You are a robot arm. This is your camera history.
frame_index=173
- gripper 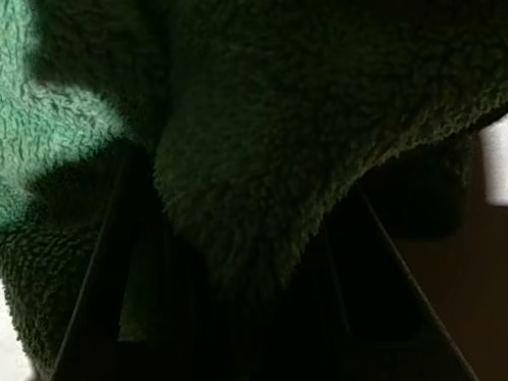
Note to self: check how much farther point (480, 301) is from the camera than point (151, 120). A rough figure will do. 5 centimeters
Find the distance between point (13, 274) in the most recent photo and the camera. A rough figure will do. 13 centimeters
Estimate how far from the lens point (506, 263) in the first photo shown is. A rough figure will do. 15 centimeters
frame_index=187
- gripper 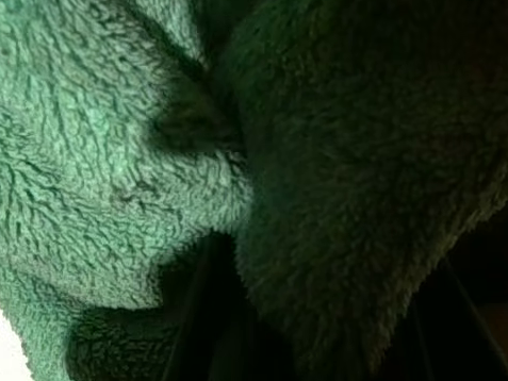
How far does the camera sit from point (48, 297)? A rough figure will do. 14 centimeters
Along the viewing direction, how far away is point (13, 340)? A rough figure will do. 16 centimeters
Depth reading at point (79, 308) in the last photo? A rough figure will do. 14 centimeters
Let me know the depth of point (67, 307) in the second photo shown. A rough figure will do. 14 centimeters
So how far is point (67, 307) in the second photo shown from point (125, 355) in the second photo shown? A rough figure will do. 2 centimeters
